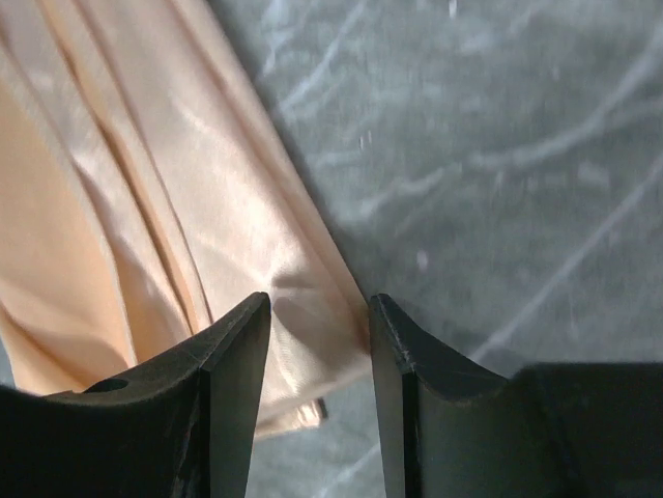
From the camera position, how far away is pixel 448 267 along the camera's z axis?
143 millimetres

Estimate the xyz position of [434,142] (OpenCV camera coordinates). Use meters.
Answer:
(0.032, -0.033, 0.138)

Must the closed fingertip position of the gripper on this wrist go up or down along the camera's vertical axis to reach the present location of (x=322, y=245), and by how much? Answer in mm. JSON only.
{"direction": "up", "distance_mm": 19}

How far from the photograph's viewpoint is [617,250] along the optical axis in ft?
0.413

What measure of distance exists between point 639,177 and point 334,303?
0.322 feet

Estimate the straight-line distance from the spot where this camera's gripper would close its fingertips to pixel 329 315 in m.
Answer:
0.009

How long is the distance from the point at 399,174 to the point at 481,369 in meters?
0.077

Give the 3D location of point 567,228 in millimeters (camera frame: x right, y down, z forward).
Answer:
(69, -6, 129)

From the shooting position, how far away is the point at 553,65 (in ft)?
0.403

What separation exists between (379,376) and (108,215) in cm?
12.6

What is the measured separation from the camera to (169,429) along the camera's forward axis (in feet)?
0.202

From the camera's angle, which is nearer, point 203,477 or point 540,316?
point 203,477

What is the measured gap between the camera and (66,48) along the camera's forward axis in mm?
168

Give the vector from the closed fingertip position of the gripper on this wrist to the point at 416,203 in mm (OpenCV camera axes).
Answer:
(31, -32, -6)

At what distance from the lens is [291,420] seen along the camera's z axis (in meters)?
0.173

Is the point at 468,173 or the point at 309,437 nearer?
the point at 468,173

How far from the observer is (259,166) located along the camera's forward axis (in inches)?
6.10

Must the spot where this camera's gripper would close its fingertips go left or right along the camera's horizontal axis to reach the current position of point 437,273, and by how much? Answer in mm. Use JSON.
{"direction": "right", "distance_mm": 38}

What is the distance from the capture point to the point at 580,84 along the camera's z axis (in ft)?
0.398

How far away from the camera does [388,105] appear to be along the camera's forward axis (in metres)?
0.140

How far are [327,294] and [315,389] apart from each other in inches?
1.44

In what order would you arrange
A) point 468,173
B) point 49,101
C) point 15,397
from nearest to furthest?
point 15,397, point 468,173, point 49,101

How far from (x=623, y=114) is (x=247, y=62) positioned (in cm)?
11.6

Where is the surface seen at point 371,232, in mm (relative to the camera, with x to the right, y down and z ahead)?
(13, -5, 150)

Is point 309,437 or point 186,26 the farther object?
point 309,437

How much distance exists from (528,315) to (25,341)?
0.203 meters

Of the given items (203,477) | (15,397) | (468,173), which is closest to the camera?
(15,397)
